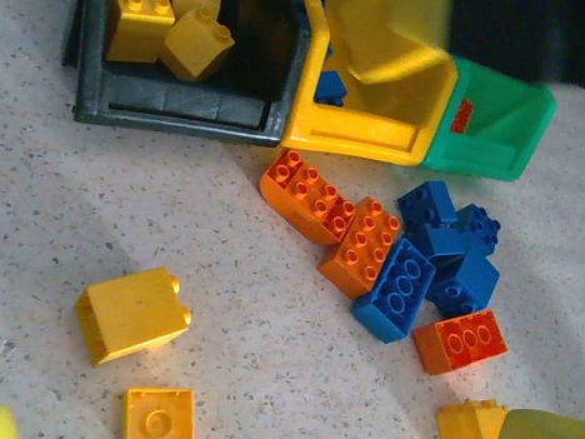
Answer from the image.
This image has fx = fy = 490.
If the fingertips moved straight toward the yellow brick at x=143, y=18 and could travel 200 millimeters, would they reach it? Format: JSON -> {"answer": false}
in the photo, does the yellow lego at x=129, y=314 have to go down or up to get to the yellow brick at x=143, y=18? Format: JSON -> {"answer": "up"}
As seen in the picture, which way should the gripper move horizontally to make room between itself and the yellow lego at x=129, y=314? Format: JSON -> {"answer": "right"}
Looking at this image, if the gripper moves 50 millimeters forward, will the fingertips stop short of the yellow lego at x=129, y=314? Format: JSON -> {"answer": true}
